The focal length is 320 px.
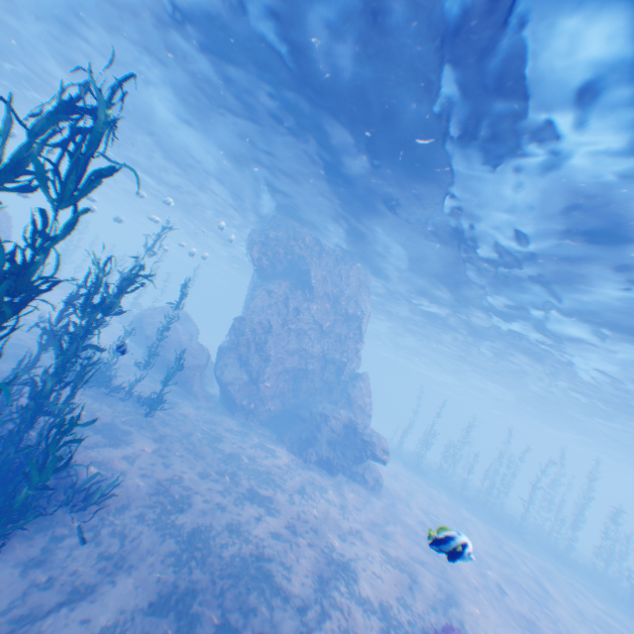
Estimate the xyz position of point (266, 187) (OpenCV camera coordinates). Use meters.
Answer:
(-2.97, -7.67, 18.80)

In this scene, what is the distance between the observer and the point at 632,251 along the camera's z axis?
10.2 m

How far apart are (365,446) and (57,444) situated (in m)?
13.7

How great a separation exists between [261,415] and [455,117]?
17.4 m

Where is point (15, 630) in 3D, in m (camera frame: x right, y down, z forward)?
(-4.65, 4.84, 4.89)

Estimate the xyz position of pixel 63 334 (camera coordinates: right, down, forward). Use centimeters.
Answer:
(-738, 51, 924)

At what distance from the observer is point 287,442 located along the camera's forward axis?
18.0 m

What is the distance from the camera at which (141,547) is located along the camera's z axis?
275 inches

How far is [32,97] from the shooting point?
78.0 ft

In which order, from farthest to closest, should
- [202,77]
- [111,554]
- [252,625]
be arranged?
[202,77] → [111,554] → [252,625]

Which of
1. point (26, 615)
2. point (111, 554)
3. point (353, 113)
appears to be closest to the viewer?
point (26, 615)

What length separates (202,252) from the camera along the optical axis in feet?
177

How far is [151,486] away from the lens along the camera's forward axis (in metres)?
8.82

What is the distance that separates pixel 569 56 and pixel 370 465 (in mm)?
19176

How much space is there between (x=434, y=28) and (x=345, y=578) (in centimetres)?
1397

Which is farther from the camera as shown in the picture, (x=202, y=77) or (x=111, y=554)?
(x=202, y=77)

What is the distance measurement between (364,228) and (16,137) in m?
18.3

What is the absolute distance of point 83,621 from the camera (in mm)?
5277

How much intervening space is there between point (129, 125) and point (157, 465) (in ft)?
67.9

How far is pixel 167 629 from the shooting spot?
5.58 meters

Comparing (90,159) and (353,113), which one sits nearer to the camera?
(90,159)

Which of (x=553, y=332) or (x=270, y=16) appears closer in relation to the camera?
(x=270, y=16)

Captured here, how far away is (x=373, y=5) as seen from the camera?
728 cm
